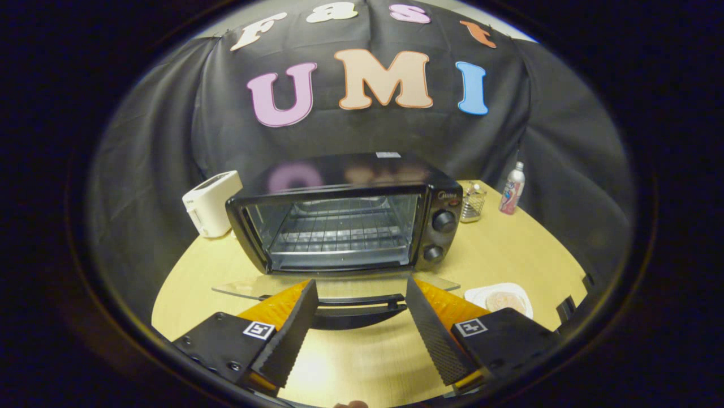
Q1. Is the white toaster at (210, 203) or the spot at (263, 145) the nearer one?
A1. The white toaster at (210, 203), I think.

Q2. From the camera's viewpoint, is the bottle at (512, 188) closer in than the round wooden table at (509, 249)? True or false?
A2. false

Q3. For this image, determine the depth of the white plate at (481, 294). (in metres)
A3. I'd say 0.247 metres.

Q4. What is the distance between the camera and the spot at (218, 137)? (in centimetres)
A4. It's about 57.4 centimetres away.

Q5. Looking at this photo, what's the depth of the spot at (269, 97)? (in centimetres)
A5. The camera is 51.5 centimetres from the spot at (269, 97).

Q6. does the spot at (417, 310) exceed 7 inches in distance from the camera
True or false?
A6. false

